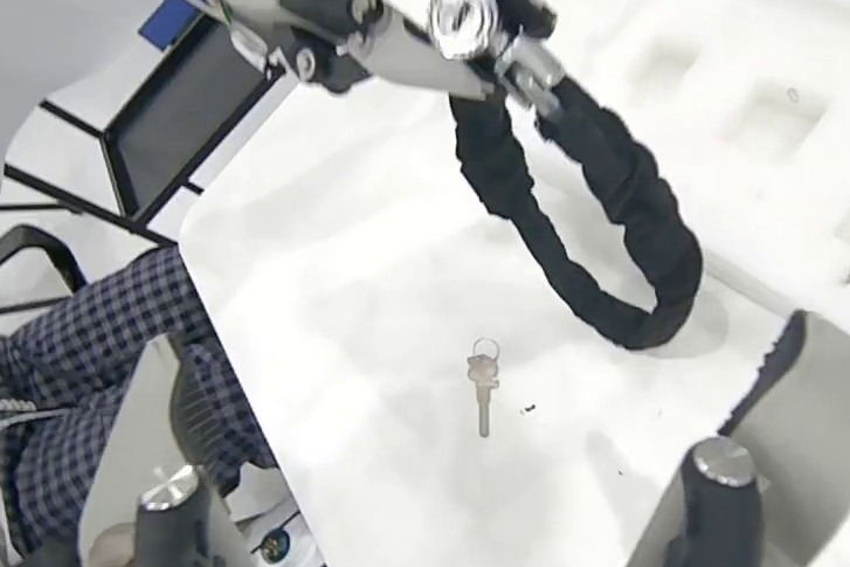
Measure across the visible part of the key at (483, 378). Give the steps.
Real size ≈ 7.7 cm
Opposite edges: (483, 338), (483, 437)
Size in pixels = 437 - 338 = 99 px
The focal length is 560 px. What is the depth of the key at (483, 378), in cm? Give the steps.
Distance from the camera = focal length * real size / size in pixels = 560 * 7.7 / 99 = 43.6 cm
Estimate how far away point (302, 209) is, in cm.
58.7
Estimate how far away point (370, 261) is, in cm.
52.2
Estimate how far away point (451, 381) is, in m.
0.445
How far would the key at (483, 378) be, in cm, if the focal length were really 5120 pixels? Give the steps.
Distance from the camera = focal length * real size / size in pixels = 5120 * 7.7 / 99 = 398.2 cm
